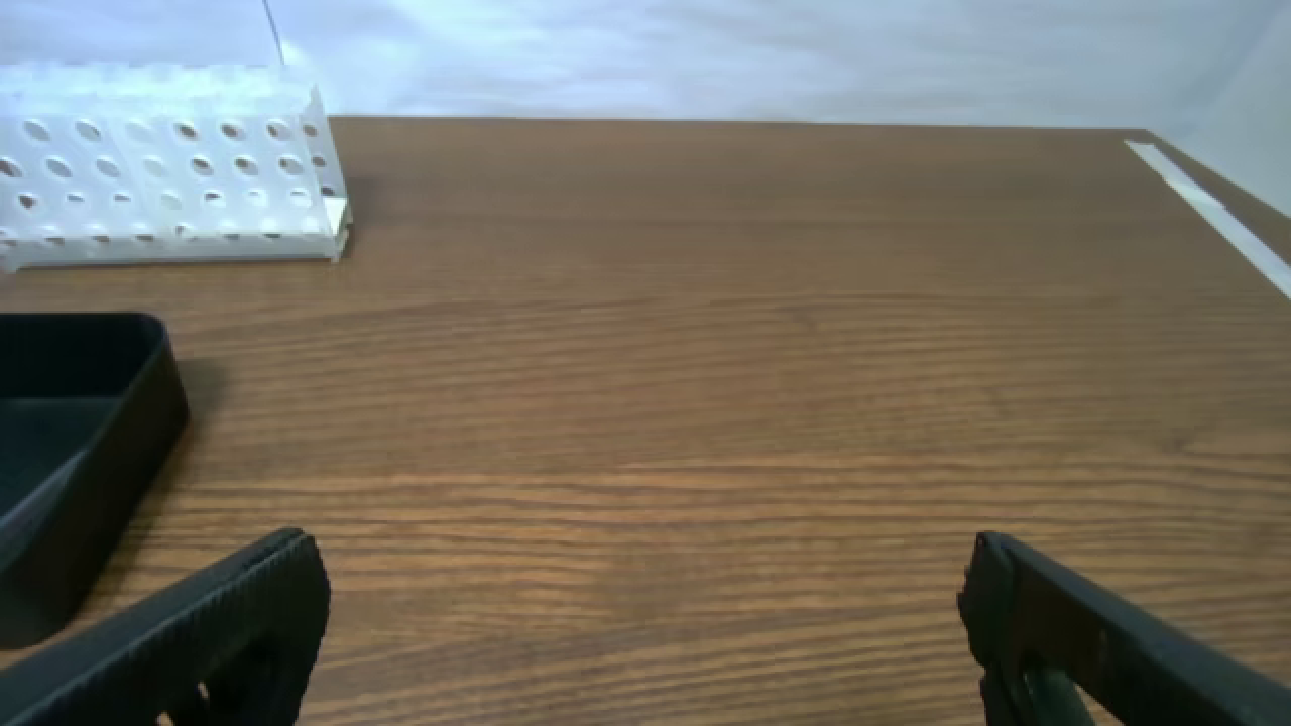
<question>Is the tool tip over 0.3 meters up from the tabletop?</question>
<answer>No</answer>
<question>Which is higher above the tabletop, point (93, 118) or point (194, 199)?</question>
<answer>Point (93, 118)</answer>
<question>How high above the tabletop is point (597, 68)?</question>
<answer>0.043 meters</answer>
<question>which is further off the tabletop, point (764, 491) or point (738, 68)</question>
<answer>Point (738, 68)</answer>
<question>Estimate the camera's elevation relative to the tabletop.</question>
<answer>0.225 meters</answer>
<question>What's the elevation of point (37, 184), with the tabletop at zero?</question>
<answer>0.051 meters</answer>
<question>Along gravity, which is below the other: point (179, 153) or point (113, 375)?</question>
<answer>Point (113, 375)</answer>
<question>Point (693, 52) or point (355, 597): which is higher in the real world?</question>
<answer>Point (693, 52)</answer>
